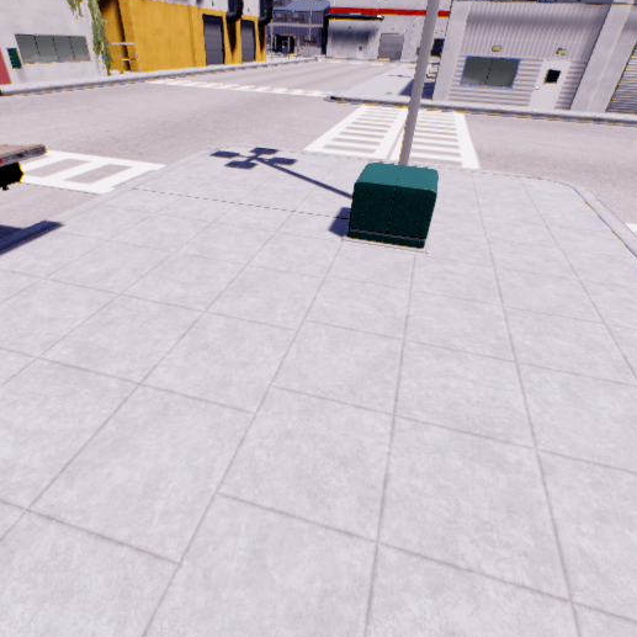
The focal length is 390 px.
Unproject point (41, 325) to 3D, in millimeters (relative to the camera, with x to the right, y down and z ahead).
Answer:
(-3305, 92, 4496)

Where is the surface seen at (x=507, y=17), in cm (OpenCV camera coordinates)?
(1053, -1690, 2391)

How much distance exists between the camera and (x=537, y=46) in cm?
2426

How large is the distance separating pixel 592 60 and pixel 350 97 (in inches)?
530

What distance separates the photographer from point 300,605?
2.37m

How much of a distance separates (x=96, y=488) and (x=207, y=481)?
85 cm

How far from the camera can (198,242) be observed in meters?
6.72

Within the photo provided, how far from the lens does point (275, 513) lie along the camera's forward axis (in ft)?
9.34

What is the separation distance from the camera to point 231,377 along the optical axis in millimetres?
4029

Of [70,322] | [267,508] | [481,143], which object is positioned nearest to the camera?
[267,508]

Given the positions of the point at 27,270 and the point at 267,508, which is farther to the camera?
the point at 27,270

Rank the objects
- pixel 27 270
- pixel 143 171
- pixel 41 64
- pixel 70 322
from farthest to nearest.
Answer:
pixel 41 64, pixel 143 171, pixel 27 270, pixel 70 322

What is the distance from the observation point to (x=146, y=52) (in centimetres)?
3455

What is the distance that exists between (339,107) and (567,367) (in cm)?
2297

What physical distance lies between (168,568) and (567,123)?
2757 centimetres

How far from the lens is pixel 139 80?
3040 cm

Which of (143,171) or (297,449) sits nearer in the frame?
(297,449)

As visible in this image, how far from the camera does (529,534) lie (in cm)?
290

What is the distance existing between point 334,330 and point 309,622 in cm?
305

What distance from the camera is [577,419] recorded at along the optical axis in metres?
3.91

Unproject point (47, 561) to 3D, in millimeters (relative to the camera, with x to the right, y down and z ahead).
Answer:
(-1809, 1617, 2438)

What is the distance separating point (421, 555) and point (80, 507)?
2.50 metres
